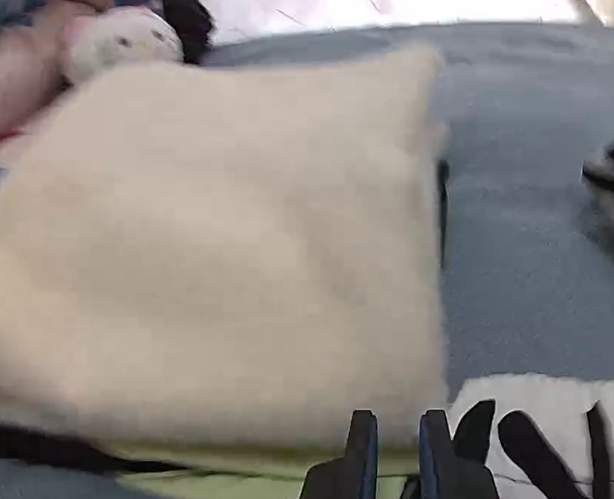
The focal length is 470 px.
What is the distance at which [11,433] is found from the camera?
0.669 ft

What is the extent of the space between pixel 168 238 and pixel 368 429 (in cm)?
12.5

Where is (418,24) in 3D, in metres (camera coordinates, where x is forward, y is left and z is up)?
(0.840, -0.203, 0.460)

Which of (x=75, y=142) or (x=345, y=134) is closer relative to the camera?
(x=345, y=134)

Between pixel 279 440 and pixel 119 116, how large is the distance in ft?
0.775

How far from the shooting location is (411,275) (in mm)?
148

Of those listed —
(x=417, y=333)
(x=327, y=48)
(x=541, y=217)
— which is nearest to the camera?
(x=417, y=333)

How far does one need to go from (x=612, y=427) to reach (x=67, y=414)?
0.711 feet

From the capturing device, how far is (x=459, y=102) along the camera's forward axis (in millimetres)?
430

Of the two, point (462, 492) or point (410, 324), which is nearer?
point (462, 492)

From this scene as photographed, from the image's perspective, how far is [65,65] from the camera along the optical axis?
561 millimetres

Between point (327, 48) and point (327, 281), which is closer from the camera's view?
point (327, 281)

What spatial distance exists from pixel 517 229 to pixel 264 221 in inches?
6.54

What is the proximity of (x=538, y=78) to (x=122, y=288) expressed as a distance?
48.8cm

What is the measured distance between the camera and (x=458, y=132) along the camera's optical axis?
37.9 centimetres

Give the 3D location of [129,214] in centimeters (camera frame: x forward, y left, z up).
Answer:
(20.8, 8.4, 1.8)

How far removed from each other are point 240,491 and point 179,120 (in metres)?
0.208

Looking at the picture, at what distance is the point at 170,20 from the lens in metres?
0.808

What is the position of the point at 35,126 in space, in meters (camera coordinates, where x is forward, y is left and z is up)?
(0.528, 0.367, 0.172)

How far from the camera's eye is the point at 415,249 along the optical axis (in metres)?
0.156

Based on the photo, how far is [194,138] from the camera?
9.67 inches

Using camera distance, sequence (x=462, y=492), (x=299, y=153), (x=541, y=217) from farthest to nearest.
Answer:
(x=541, y=217) > (x=299, y=153) > (x=462, y=492)

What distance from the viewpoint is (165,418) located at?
162mm
